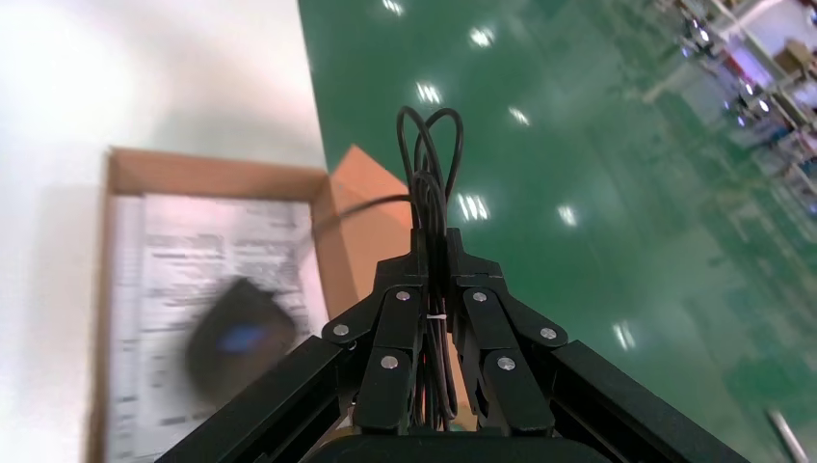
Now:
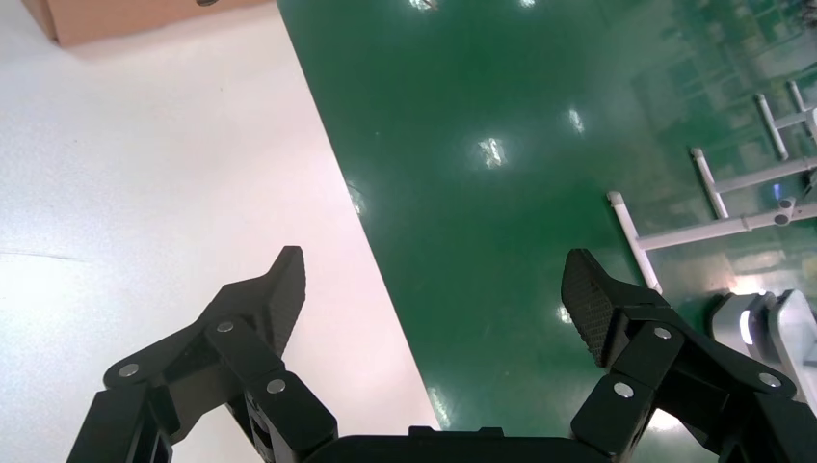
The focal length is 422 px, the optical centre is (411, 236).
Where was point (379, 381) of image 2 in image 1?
out of view
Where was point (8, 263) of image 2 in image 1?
out of view
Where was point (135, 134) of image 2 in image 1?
out of view
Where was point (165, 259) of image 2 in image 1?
out of view
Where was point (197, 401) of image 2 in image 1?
on the gripper
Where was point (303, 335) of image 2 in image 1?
out of view
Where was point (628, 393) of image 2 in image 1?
on the gripper
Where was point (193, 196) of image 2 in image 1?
out of view
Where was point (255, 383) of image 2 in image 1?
on the gripper
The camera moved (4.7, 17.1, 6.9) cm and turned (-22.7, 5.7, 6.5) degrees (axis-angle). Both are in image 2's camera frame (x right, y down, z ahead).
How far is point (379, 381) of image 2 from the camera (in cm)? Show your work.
In image 1: out of view, so can't triangulate
Depth by eye ≈ 29.8 cm
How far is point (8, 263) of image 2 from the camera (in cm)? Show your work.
In image 1: out of view, so can't triangulate
Depth by eye ≈ 21.8 cm
